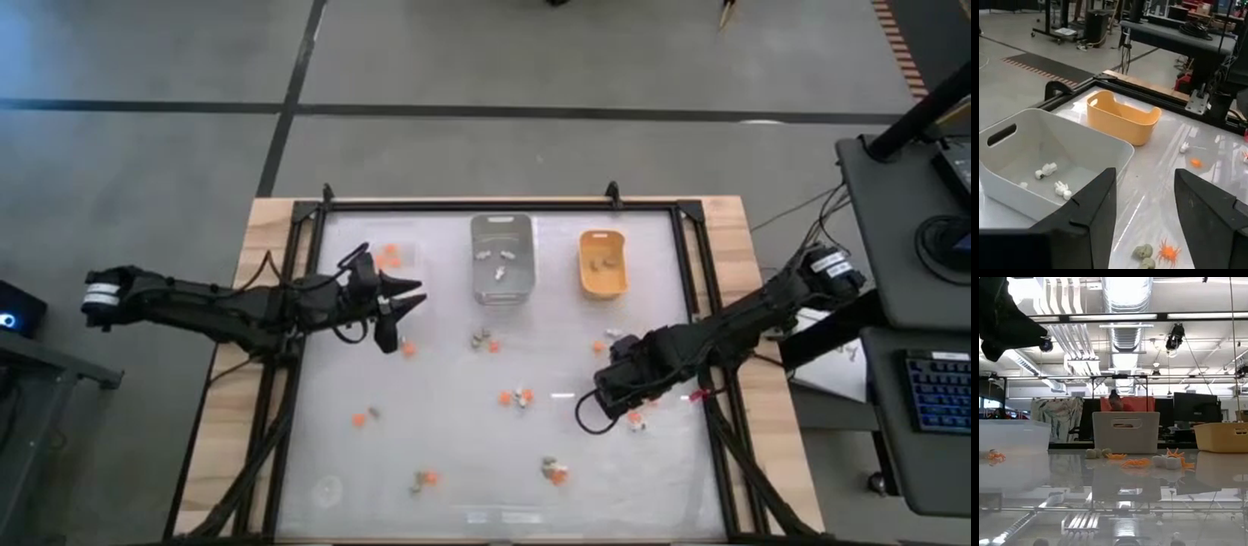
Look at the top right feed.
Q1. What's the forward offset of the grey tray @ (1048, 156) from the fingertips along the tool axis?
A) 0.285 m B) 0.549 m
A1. A

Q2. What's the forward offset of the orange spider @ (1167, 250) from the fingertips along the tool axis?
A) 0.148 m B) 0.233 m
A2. A

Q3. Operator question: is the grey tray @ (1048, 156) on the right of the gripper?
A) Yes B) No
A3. B

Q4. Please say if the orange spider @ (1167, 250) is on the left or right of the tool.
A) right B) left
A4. A

